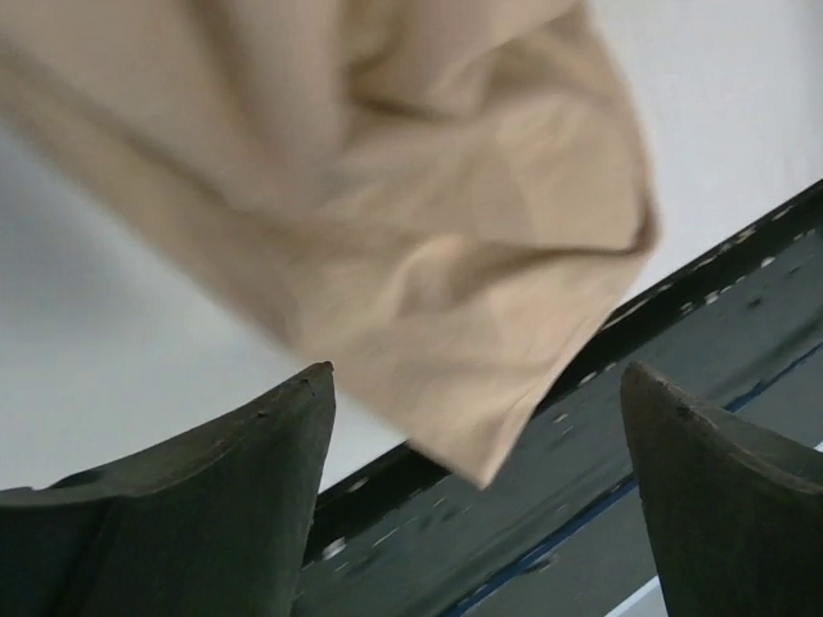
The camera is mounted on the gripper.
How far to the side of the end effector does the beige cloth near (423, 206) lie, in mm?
Approximately 17 mm left.
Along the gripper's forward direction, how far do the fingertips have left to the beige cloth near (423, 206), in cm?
About 5.7 cm.
